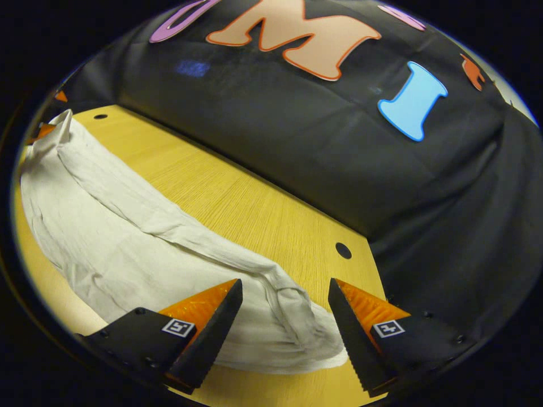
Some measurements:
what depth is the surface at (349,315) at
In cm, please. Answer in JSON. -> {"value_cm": 8.4}
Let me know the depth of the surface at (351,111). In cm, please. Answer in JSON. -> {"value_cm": 35.4}
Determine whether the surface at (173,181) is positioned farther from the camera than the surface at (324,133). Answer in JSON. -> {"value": false}
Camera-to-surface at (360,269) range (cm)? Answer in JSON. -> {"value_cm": 39.3}
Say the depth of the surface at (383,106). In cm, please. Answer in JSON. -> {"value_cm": 32.9}
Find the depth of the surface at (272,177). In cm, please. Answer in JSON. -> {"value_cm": 49.4}
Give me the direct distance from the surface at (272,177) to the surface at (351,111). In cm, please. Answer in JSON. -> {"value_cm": 28.9}
